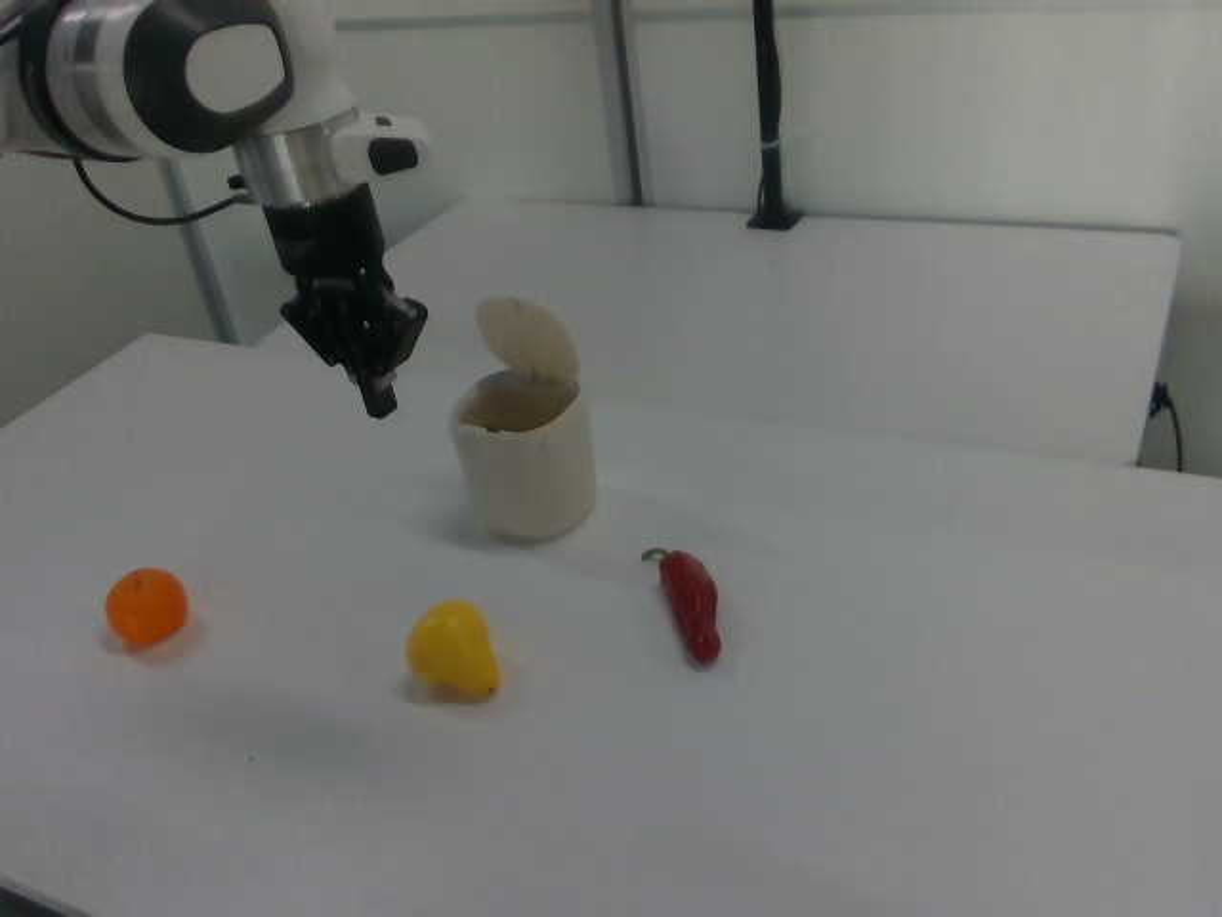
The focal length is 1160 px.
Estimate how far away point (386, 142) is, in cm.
77.6
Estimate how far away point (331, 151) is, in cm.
76.5
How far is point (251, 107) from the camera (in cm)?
69.0
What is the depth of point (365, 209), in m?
0.806
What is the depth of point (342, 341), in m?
0.859
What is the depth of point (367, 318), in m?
0.836
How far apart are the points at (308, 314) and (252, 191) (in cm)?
11.7
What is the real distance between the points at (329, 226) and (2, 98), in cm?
20.5
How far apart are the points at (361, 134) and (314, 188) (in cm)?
4.8
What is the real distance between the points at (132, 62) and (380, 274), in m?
0.226
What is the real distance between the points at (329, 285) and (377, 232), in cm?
5.6
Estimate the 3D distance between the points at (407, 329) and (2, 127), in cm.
27.7
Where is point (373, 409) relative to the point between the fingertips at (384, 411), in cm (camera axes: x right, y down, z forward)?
-0.6, -0.1, -1.2
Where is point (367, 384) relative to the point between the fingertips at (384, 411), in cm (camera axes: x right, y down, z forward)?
-0.8, -1.9, -2.5
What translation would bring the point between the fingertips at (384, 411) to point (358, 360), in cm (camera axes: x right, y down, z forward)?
-1.3, -3.7, -3.6
